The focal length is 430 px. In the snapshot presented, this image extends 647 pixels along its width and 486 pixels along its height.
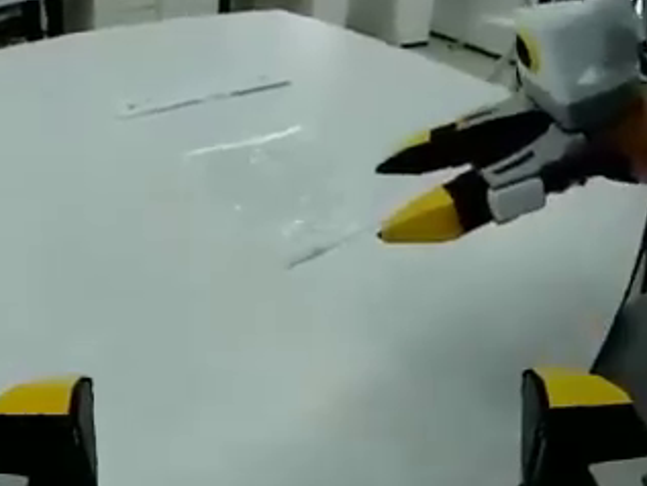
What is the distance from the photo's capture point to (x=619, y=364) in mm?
288

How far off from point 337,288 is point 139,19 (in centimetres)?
245.1

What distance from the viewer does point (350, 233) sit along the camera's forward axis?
0.390 m

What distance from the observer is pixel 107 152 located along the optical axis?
0.446 metres

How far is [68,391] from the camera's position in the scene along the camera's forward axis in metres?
0.087

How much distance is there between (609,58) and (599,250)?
29.9 cm

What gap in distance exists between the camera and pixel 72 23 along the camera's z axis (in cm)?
207.3

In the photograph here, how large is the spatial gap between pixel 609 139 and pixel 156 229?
1.146ft

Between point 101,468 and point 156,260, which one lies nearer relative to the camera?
point 101,468

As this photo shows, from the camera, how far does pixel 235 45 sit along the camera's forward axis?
2.801 feet

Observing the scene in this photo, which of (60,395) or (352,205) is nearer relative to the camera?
(60,395)

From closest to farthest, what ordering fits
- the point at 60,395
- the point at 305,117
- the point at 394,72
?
the point at 60,395, the point at 305,117, the point at 394,72

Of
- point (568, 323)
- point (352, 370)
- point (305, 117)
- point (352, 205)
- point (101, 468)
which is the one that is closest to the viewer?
point (101, 468)

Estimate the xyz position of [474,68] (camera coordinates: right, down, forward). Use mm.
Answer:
(1567, -1725, 3967)

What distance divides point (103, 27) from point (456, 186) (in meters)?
2.460

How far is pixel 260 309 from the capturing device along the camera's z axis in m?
0.308

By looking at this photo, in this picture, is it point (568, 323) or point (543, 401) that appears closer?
point (543, 401)

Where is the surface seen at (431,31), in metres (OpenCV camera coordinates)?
(1.383, -2.571, 4.799)

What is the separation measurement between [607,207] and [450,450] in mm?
428

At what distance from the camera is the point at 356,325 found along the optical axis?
0.307 meters

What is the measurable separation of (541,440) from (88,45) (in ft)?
3.403

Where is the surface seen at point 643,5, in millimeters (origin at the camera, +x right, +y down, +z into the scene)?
(1327, -884, 1189)

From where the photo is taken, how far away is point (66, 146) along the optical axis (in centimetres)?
44.7
